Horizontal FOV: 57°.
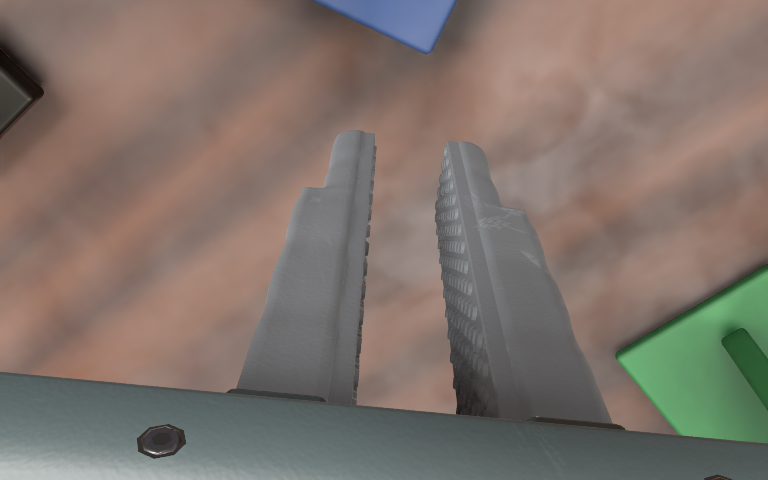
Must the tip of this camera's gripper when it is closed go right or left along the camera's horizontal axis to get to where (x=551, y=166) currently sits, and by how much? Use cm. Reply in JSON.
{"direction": "right", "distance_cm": 5.0}

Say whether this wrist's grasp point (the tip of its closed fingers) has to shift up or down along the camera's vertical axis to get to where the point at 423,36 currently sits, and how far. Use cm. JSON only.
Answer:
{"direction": "up", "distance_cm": 3.8}

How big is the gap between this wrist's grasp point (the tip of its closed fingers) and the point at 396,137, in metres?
0.033

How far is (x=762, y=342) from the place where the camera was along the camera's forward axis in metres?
0.266

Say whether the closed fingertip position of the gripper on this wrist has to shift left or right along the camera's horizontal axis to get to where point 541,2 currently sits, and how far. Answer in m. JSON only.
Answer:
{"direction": "right", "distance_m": 0.042}

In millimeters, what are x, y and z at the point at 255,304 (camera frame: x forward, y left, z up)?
(268, 49, -24)

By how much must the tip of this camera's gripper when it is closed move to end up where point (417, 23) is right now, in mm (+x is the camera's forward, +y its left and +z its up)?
(-10, -3, 42)

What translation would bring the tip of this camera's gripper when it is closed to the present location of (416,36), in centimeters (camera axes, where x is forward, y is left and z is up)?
(-0.8, -0.3, 3.8)

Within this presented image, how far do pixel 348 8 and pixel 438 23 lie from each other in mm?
25

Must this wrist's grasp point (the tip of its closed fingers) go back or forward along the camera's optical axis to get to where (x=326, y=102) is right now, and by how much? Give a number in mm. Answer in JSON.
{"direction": "forward", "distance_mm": 24}

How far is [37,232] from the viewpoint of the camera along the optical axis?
256mm

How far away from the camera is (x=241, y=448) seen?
0.235ft

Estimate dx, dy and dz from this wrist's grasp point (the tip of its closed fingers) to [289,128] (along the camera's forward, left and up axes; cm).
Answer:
(2.8, 3.8, 1.8)

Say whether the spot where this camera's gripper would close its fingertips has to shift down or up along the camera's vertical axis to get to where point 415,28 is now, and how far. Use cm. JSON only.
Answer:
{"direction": "up", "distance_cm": 4.0}

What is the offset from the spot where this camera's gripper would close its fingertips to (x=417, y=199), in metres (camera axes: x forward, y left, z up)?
(0.039, -0.005, -0.005)

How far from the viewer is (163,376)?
285 millimetres

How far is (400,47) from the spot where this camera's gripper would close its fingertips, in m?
0.044

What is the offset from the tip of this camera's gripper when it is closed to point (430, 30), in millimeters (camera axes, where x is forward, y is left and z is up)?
(-9, -7, 40)
